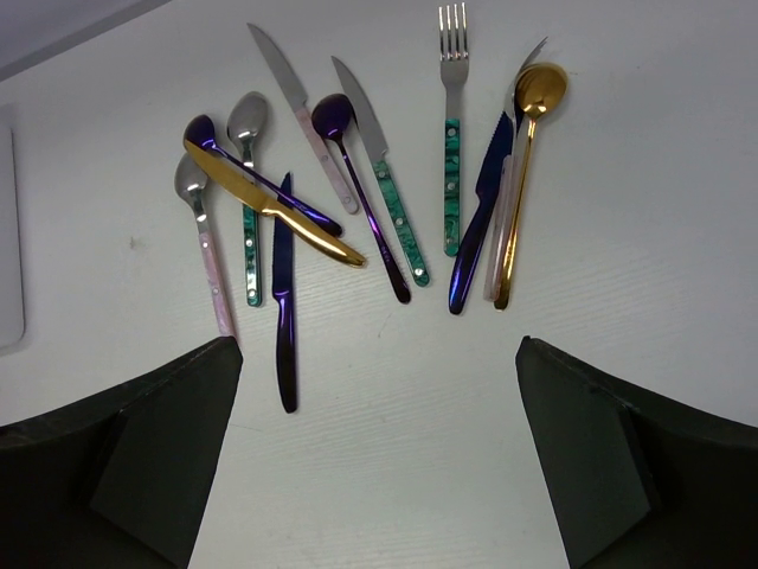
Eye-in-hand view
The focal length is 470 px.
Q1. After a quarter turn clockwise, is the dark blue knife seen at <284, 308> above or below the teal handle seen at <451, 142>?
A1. above

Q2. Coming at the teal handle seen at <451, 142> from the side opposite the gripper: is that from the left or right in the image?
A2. right

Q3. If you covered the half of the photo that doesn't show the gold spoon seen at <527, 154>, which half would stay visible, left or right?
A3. right

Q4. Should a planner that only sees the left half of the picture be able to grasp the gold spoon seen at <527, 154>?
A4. no

